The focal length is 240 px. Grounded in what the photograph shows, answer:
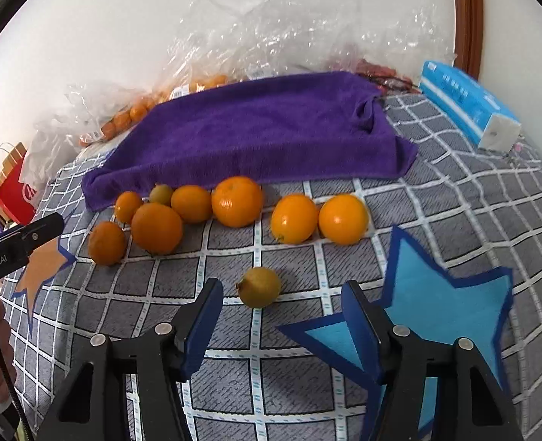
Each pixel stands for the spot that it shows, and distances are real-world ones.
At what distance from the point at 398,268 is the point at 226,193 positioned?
0.133m

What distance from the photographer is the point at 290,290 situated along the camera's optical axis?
14.3cm

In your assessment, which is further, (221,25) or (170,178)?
(221,25)

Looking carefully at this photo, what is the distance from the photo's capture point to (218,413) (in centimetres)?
9.5

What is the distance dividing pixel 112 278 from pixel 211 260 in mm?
99

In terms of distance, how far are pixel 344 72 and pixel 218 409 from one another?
40.6 centimetres

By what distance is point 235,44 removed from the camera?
34.4 cm

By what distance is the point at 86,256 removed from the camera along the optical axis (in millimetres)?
191

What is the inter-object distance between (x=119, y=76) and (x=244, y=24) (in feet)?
1.129

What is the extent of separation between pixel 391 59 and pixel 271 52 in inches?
8.82

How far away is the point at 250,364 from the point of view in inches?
4.35

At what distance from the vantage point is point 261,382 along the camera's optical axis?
10.4cm

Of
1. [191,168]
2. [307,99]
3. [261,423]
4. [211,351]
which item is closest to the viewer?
[261,423]

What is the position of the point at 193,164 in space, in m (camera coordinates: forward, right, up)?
(0.201, -0.071, 0.051)

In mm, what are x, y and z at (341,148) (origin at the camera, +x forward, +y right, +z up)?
(180, 57, 59)

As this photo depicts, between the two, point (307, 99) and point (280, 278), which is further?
point (307, 99)

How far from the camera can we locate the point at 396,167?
0.178 m

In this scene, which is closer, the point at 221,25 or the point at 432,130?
the point at 432,130

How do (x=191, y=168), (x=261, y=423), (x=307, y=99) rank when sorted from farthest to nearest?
1. (x=307, y=99)
2. (x=191, y=168)
3. (x=261, y=423)

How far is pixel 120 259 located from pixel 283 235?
0.150 m

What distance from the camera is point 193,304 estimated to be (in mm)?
89

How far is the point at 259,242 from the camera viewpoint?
0.564ft

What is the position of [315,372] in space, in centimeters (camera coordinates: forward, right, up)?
(10.3, 2.2, -7.9)
